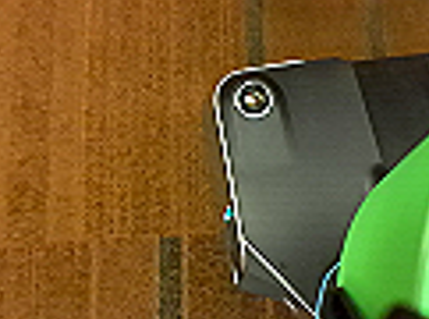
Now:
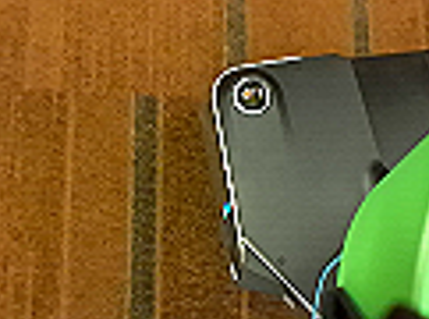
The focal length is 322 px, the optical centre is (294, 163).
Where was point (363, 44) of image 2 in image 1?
hidden
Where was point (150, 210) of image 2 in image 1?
[175, 240]
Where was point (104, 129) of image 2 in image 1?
[126, 160]
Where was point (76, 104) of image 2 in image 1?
[97, 136]
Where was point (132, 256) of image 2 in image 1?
[159, 285]
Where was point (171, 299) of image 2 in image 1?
out of view
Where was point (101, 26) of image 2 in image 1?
[118, 54]
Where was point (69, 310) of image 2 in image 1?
out of view
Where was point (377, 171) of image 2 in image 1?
on the gripper
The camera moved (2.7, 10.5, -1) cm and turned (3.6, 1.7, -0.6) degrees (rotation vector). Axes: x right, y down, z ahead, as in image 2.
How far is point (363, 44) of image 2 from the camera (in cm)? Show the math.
Match in image 1: hidden, so can't triangulate
Depth by eye ≈ 85.4 cm
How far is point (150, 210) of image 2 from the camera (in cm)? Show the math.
Match in image 1: (175, 240)
Lens distortion: small
Without the rotation = (175, 240) rotated by (-3.6, -1.7, 0.6) degrees = (161, 261)
Disparity in y = 261 - 210 = 51 px
Pixels from centre = 261 - 163 = 98 px
Depth = (focal length * move down - pixels from centre * move ahead) / disparity = (322 * 10.5 - 98 * (-1)) / 51 = (3381 - (-98)) / 51 = 3479 / 51 = 68.2 cm
